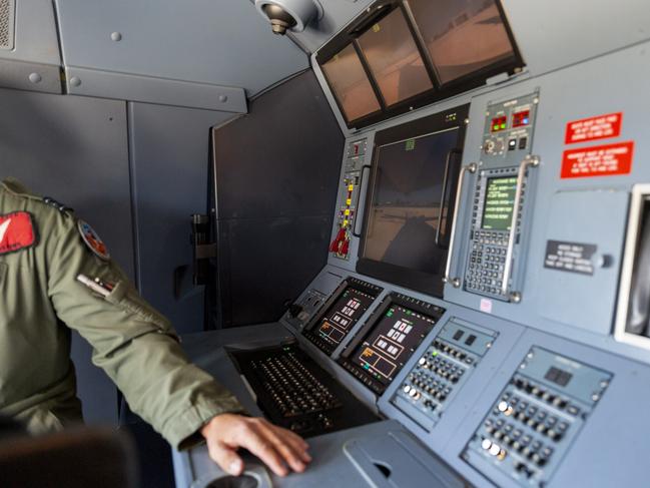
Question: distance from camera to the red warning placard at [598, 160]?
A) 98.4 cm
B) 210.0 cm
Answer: A) 98.4 cm

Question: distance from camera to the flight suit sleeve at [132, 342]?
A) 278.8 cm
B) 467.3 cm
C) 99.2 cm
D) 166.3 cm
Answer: C) 99.2 cm

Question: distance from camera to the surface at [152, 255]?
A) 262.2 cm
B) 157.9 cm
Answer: B) 157.9 cm

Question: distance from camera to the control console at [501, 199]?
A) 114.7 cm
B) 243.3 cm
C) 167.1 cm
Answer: A) 114.7 cm

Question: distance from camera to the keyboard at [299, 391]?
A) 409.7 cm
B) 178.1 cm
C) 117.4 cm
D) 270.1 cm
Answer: C) 117.4 cm

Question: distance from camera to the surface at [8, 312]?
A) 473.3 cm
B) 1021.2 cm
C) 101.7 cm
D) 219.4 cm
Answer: C) 101.7 cm

